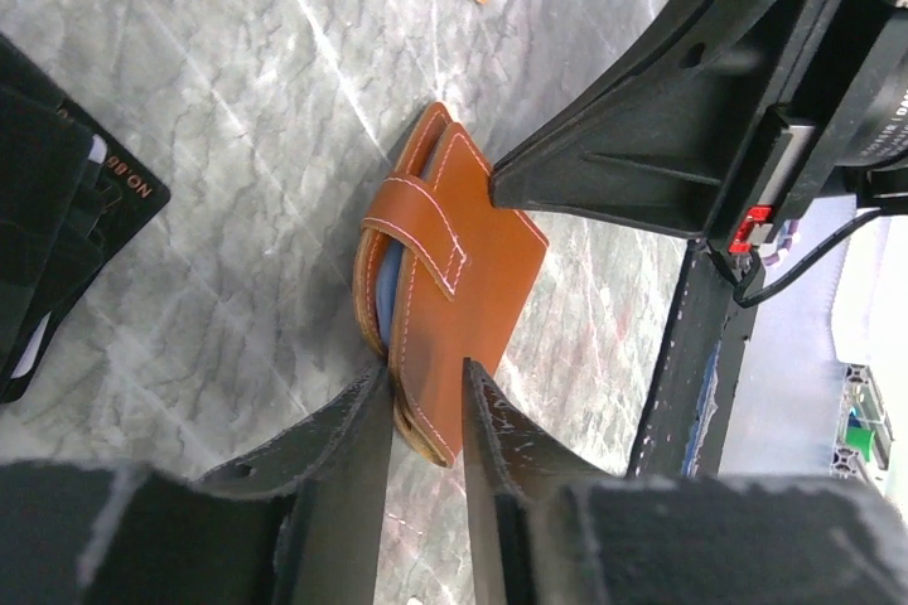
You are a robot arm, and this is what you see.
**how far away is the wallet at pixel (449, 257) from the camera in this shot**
181 mm.

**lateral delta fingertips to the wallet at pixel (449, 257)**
Right: 5 mm.

